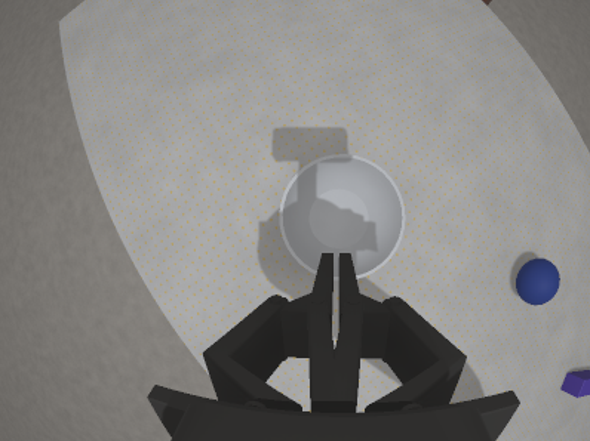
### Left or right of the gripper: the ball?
Right.

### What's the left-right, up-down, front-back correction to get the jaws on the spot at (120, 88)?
271 millimetres to the left, 142 millimetres up, 162 millimetres forward.

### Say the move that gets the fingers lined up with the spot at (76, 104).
349 millimetres to the left, 131 millimetres up.

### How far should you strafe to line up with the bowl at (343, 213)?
6 millimetres to the right.

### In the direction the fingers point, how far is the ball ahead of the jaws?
95 millimetres.

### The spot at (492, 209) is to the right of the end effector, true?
Yes.

